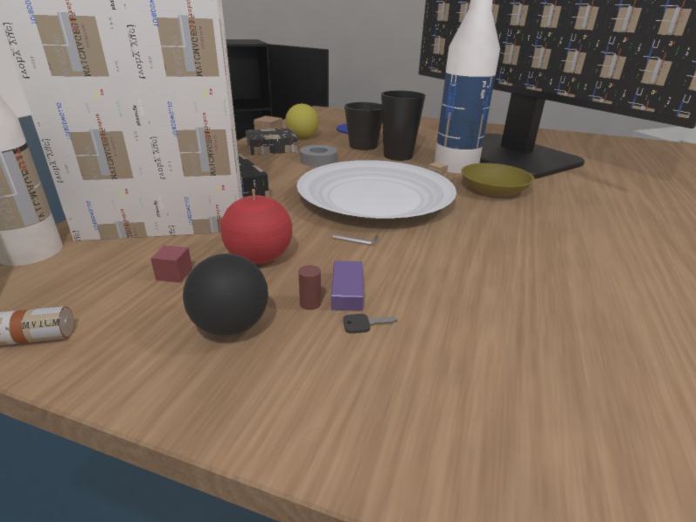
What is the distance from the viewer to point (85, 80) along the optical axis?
41.5 cm

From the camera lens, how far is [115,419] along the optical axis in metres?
0.287

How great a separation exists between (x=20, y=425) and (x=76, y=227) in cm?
120.9

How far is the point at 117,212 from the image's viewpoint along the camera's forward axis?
1.592ft

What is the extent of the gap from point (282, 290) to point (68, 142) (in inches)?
10.48

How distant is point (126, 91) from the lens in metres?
0.426

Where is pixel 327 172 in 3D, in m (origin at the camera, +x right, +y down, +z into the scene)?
(-0.031, -0.135, 0.663)

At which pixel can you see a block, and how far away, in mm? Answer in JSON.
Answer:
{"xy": [171, 263], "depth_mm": 415}

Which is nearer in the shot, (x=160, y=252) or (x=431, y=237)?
(x=160, y=252)

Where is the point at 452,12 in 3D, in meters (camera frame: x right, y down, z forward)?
(0.201, -0.477, 0.836)

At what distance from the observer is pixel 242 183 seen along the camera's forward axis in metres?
0.575

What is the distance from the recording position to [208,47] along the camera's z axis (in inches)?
16.52

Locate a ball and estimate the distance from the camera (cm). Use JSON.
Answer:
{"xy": [225, 295], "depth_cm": 32.1}

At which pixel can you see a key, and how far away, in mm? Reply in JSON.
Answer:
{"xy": [364, 323], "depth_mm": 374}

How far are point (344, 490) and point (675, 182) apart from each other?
2.489ft

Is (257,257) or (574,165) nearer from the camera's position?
(257,257)

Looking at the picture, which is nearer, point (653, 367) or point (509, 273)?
point (653, 367)

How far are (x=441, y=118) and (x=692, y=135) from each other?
1.054 m

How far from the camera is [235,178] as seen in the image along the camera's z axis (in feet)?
1.604

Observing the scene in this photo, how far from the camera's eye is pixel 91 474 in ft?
3.906
